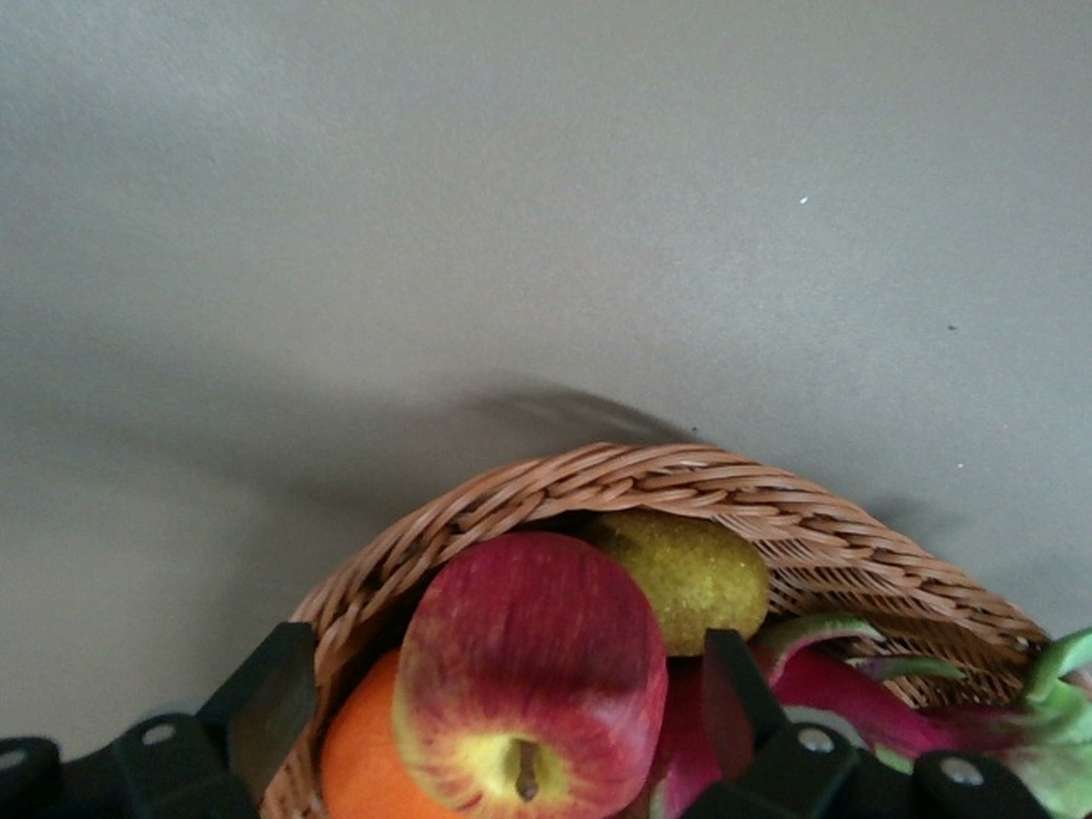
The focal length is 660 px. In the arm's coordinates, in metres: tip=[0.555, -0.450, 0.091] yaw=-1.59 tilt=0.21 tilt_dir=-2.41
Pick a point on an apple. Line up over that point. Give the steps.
Apple: at (533, 681)
Going straight down, the gripper lands at: (509, 667)
Gap right in the picture: about 0.004 m
Gap up in the picture: about 0.008 m, ignoring height (the point only appears below the landing spot because of the viewpoint)
Picture right, in the arm's axes = (cos(yaw), sin(yaw)) = (cos(-1.59), sin(-1.59)) = (-0.019, -1.000)
Picture up, in the arm's axes = (-sin(yaw), cos(yaw)) = (1.000, -0.019)
Move = gap right * picture right + gap up * picture up = 0.004 * (-0.019, -1.000) + 0.008 * (1.000, -0.019) = (0.008, -0.004) m
New position = tip + move = (0.555, -0.450) + (0.008, -0.004) = (0.563, -0.454) m
Distance to move = sqrt(0.008^2 + (-0.004)^2) = 0.009 m
Lined up to begin with (within 0.02 m)? 0.009 < 0.02, so yes
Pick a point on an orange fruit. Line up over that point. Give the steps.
Orange fruit: at (365, 780)
Going straight down, the gripper lands at: (509, 667)
Gap right in the picture: about -0.042 m
Gap up in the picture: about -0.047 m
Picture right, in the arm's axes = (cos(yaw), sin(yaw)) = (cos(-1.59), sin(-1.59)) = (-0.019, -1.000)
Picture up, in the arm's axes = (-sin(yaw), cos(yaw)) = (1.000, -0.019)
Move = gap right * picture right + gap up * picture up = -0.042 * (-0.019, -1.000) + (-0.047) * (1.000, -0.019) = (-0.046, 0.043) m
New position = tip + move = (0.555, -0.450) + (-0.046, 0.043) = (0.509, -0.407) m
Distance to move = sqrt((-0.046)^2 + 0.043^2) = 0.063 m
Lined up to begin with (within 0.02 m)? 0.063 >= 0.02, so no
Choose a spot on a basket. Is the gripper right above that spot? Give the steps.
Basket: at (831, 555)
Going straight down, the gripper lands at: (509, 667)
Gap right in the picture: about 0.110 m
Gap up in the picture: about 0.001 m
Picture right, in the arm's axes = (cos(yaw), sin(yaw)) = (cos(-1.59), sin(-1.59)) = (-0.019, -1.000)
Picture up, in the arm's axes = (-sin(yaw), cos(yaw)) = (1.000, -0.019)
Move = gap right * picture right + gap up * picture up = 0.110 * (-0.019, -1.000) + 0.001 * (1.000, -0.019) = (-0.001, -0.110) m
New position = tip + move = (0.555, -0.450) + (-0.001, -0.110) = (0.554, -0.560) m
Distance to move = sqrt((-0.001)^2 + (-0.110)^2) = 0.110 m
Lined up (within 0.02 m)? 0.110 >= 0.02, so no
